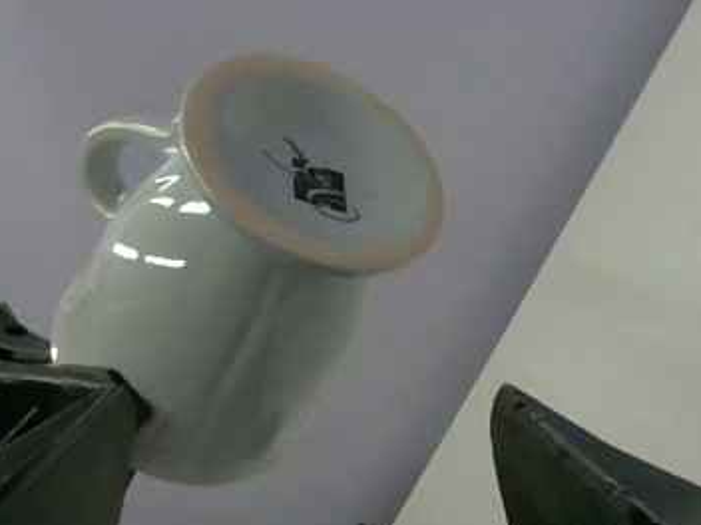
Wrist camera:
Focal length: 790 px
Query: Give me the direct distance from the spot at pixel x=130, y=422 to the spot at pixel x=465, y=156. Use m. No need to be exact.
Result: 0.65
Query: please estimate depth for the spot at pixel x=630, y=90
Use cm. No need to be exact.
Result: 79
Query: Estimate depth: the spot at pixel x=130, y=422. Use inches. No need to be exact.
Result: 6
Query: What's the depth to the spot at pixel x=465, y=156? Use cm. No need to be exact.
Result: 76
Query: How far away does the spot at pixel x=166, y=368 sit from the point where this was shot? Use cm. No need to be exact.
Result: 19
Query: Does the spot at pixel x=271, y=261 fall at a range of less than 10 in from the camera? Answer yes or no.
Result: Yes.
